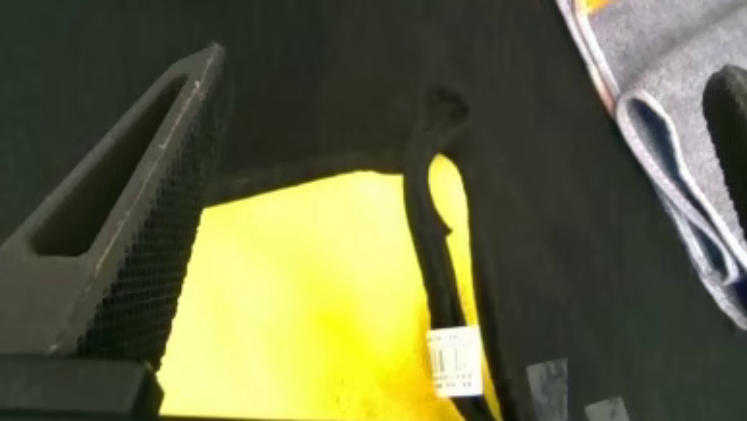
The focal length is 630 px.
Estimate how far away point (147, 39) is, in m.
0.268
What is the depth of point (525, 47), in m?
0.326
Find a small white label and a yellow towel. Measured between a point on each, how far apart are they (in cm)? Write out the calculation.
Small white label: pixel (456, 348), depth ≈ 22.5 cm
Yellow towel: pixel (298, 344), depth ≈ 22.6 cm
Difference across the image ≈ 5.7 cm
Depth difference = 22.6 − 22.5 = 0.1 cm
Straight-line distance = √(difference across the image² + depth difference²) = √(5.7² + 0.1²) = 5.7 cm
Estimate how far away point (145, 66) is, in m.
0.265
